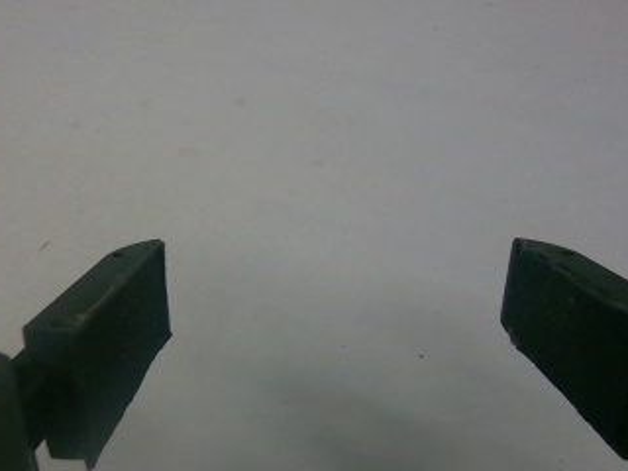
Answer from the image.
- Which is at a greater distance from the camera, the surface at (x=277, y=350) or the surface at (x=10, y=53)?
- The surface at (x=10, y=53)
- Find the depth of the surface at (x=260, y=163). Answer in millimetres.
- 191 mm
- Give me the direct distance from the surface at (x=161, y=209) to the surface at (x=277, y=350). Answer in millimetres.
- 78 mm
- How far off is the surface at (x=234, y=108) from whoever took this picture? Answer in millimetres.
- 215 mm
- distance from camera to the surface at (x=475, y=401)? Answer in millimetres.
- 132 mm
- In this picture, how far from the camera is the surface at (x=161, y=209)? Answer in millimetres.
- 173 mm
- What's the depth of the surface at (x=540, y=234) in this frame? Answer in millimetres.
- 175 mm
